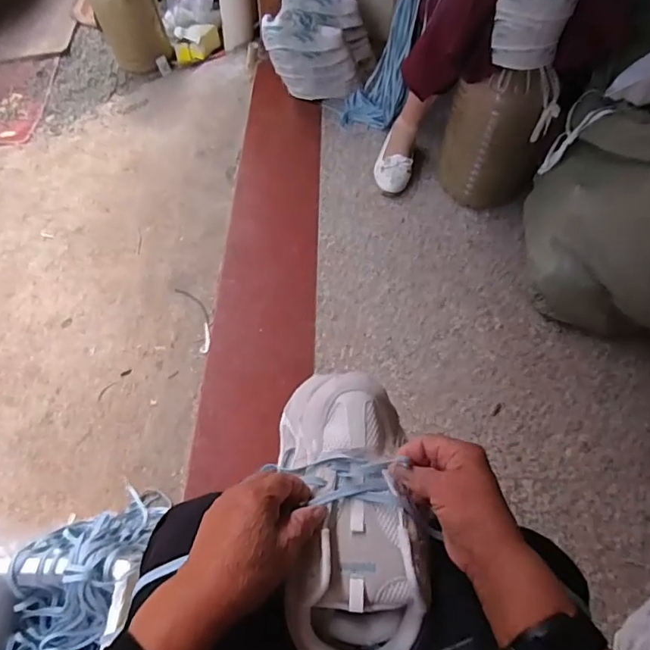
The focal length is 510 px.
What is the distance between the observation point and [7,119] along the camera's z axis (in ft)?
5.166

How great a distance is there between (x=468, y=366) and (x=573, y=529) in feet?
1.073

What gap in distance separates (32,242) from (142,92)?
67.8 cm

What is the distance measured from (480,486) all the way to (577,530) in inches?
23.47

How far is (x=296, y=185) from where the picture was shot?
128.6cm

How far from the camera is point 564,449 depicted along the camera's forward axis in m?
0.926

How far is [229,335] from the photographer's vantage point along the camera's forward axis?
1.039 meters

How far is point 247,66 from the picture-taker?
156.6 centimetres

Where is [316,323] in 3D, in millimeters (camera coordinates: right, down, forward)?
(-19, -4, 1060)

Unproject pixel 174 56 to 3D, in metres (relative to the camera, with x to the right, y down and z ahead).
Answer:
(-0.502, -0.894, 1.692)

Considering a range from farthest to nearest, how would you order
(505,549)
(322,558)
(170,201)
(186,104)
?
(186,104) > (170,201) > (322,558) > (505,549)

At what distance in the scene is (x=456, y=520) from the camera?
0.366 metres

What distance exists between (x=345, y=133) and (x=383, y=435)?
1114 millimetres

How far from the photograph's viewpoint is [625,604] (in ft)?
2.541

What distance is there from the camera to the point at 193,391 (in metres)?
0.994

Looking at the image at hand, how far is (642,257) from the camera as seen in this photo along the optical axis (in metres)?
0.914

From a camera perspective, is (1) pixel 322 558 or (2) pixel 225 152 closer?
(1) pixel 322 558

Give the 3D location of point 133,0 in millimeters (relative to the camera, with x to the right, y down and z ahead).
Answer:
(-569, -964, 1503)

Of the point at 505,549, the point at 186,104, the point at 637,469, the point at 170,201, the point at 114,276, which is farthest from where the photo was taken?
the point at 186,104

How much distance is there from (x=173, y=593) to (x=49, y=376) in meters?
0.854

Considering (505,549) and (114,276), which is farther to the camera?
(114,276)

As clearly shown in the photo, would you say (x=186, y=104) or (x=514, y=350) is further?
(x=186, y=104)

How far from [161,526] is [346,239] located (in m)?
0.845
